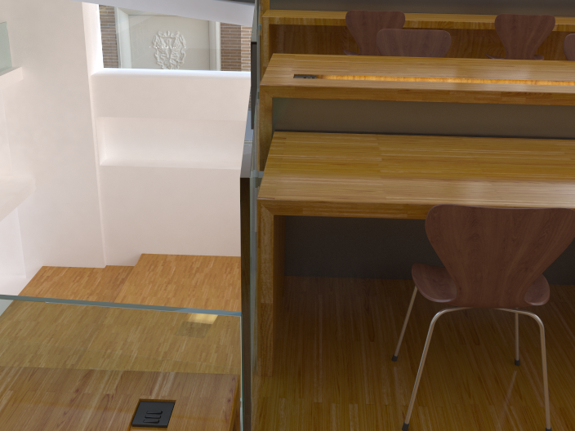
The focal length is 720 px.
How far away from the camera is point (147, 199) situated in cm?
1355

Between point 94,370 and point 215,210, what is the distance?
1167 cm

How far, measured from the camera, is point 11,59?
12511mm

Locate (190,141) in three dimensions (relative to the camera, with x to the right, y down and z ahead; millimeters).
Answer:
(-1805, -1380, 13545)

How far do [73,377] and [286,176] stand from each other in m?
0.87

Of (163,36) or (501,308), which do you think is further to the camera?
(163,36)

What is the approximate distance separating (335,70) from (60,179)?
1120 cm

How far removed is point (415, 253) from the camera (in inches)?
115

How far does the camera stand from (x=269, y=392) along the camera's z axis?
224 centimetres

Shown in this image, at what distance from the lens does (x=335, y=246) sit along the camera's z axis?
2.93 m

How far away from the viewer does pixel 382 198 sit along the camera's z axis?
2.11 metres

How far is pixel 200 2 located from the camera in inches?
310

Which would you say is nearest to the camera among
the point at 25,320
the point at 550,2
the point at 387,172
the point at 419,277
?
the point at 25,320

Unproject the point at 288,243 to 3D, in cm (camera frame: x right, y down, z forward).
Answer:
(1, 11, 294)

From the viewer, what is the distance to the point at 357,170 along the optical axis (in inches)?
93.0

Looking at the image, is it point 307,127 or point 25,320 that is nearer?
point 25,320

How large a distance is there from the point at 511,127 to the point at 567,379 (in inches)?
38.4

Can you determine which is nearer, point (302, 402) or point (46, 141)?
point (302, 402)

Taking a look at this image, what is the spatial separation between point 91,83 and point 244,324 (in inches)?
461

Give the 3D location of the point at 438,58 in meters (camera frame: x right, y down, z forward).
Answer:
(0.71, -0.74, 3.40)

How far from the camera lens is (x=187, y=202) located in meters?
13.5

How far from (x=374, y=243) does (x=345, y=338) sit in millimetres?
517

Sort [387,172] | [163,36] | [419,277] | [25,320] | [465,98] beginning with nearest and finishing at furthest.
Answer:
[25,320], [419,277], [387,172], [465,98], [163,36]
